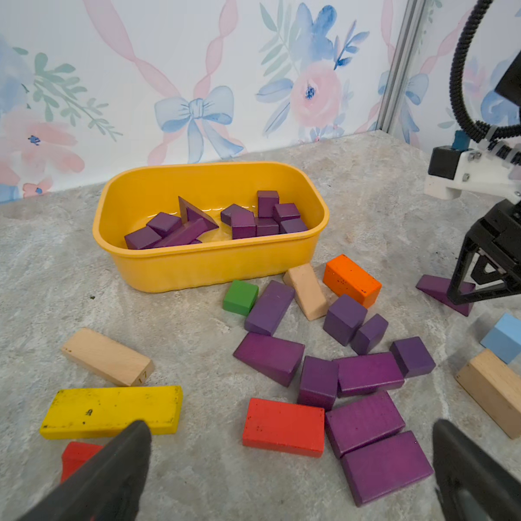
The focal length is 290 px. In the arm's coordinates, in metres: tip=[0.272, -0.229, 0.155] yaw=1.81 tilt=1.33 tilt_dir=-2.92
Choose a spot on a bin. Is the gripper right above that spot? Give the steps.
Bin: pixel (210, 266)
Where the gripper would land: below the image
Error right in the image ≈ -0.075 m
Error up in the image ≈ 0.185 m
Image right, in the arm's axes = (cos(yaw), sin(yaw)) = (cos(1.81), sin(1.81)) = (-0.237, 0.972)
Image up, in the arm's axes = (-sin(yaw), cos(yaw)) = (-0.972, -0.237)
Move = error right · image right + error up · image up = -0.075 · (-0.237, 0.972) + 0.185 · (-0.972, -0.237) = (-0.162, -0.117) m
Goal = tip + move = (0.272, -0.229) + (-0.162, -0.117) = (0.110, -0.346) m
Length of the move = √((-0.162)² + (-0.117)²) = 0.200 m
Lined up (within 0.02 m)? 0.200 ≥ 0.02, so no
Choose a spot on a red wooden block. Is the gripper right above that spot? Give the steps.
Red wooden block: pixel (78, 453)
Where the gripper would land: below the image
Error right in the image ≈ -0.126 m
Error up in the image ≈ 0.027 m
Image right, in the arm's axes = (cos(yaw), sin(yaw)) = (cos(1.81), sin(1.81)) = (-0.237, 0.972)
Image up, in the arm's axes = (-sin(yaw), cos(yaw)) = (-0.972, -0.237)
Move = error right · image right + error up · image up = -0.126 · (-0.237, 0.972) + 0.027 · (-0.972, -0.237) = (0.004, -0.129) m
Goal = tip + move = (0.272, -0.229) + (0.004, -0.129) = (0.276, -0.358) m
Length of the move = √(0.004² + (-0.129)²) = 0.129 m
Lined up (within 0.02 m)? 0.129 ≥ 0.02, so no
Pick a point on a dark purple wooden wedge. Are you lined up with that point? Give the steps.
Dark purple wooden wedge: pixel (435, 289)
Where the gripper would land: below the image
Error right in the image ≈ 0.180 m
Error up in the image ≈ 0.203 m
Image right, in the arm's axes = (cos(yaw), sin(yaw)) = (cos(1.81), sin(1.81)) = (-0.237, 0.972)
Image up, in the arm's axes = (-sin(yaw), cos(yaw)) = (-0.972, -0.237)
Move = error right · image right + error up · image up = 0.180 · (-0.237, 0.972) + 0.203 · (-0.972, -0.237) = (-0.240, 0.127) m
Goal = tip + move = (0.272, -0.229) + (-0.240, 0.127) = (0.032, -0.102) m
Length of the move = √((-0.240)² + 0.127²) = 0.272 m
Lined up (within 0.02 m)? 0.272 ≥ 0.02, so no
